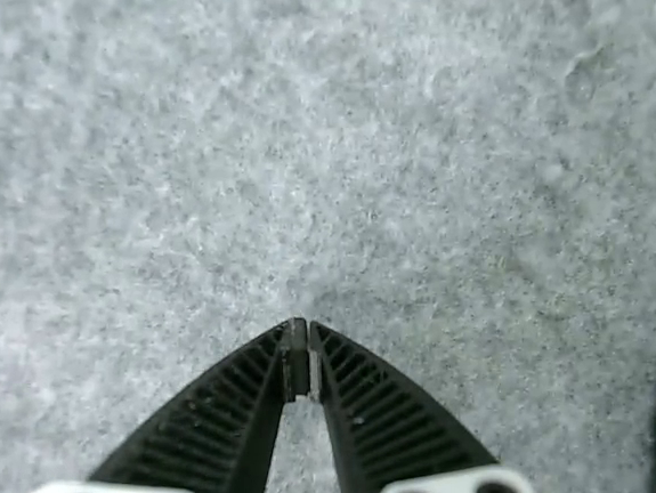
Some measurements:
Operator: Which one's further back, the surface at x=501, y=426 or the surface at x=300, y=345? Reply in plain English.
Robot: The surface at x=501, y=426 is the more distant one.
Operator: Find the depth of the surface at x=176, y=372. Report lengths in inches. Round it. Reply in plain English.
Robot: The surface at x=176, y=372 sits about 6 in away.
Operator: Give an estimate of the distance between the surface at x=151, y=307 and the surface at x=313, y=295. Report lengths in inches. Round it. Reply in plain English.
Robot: Around 2 in.
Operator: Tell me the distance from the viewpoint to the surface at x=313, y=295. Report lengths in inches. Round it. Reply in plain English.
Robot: 6 in from the camera.
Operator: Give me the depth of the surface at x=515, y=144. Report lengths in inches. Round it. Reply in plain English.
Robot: That's 6 in.
